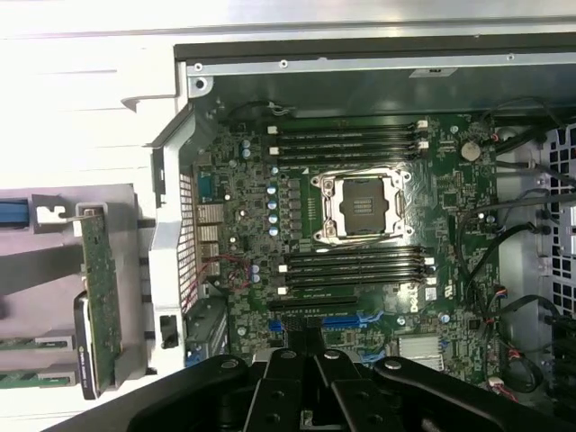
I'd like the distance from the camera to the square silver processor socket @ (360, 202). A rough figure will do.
36cm from the camera.
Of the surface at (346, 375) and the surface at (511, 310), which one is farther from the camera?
The farther one is the surface at (511, 310).
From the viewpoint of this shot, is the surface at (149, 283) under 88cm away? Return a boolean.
True
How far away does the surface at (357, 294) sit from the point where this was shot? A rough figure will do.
36cm or so.
